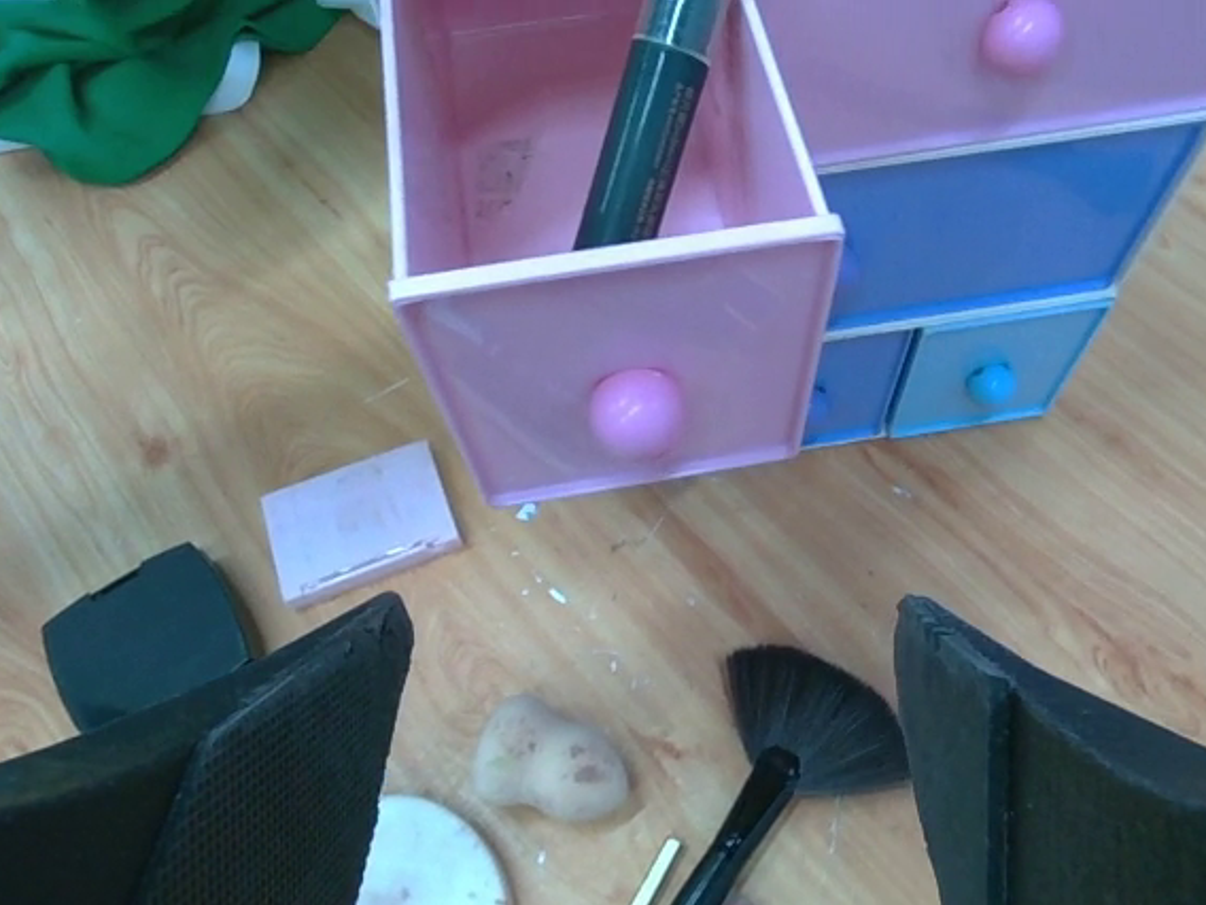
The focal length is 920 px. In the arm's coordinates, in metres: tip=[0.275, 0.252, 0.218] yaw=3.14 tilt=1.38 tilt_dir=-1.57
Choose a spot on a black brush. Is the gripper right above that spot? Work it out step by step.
Black brush: at (820, 733)
Spot straight below the gripper: (670, 835)
Offset right in the picture ≈ 0.055 m
Offset up in the picture ≈ 0.033 m
Picture right, in the arm's axes = (cos(yaw), sin(yaw)) = (cos(3.14), sin(3.14)) = (-1.000, 0.002)
Picture up, in the arm's axes = (-sin(yaw), cos(yaw)) = (-0.002, -1.000)
Move = offset right · picture right + offset up · picture up = 0.055 · (-1.000, 0.002) + 0.033 · (-0.002, -1.000) = (-0.055, -0.033) m
New position = tip + move = (0.275, 0.252) + (-0.055, -0.033) = (0.220, 0.219) m
Distance to move = √((-0.055)² + (-0.033)²) = 0.064 m
Lined up (within 0.02 m)? 0.064 ≥ 0.02, so no
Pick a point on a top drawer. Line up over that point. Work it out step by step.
Top drawer: at (920, 71)
Spot straight below the gripper: (670, 835)
Offset right in the picture ≈ 0.066 m
Offset up in the picture ≈ 0.158 m
Picture right, in the arm's axes = (cos(yaw), sin(yaw)) = (cos(3.14), sin(3.14)) = (-1.000, 0.002)
Picture up, in the arm's axes = (-sin(yaw), cos(yaw)) = (-0.002, -1.000)
Move = offset right · picture right + offset up · picture up = 0.066 · (-1.000, 0.002) + 0.158 · (-0.002, -1.000) = (-0.066, -0.158) m
New position = tip + move = (0.275, 0.252) + (-0.066, -0.158) = (0.209, 0.094) m
Distance to move = √((-0.066)² + (-0.158)²) = 0.171 m
Lined up already (within 0.02 m)? 0.171 ≥ 0.02, so no
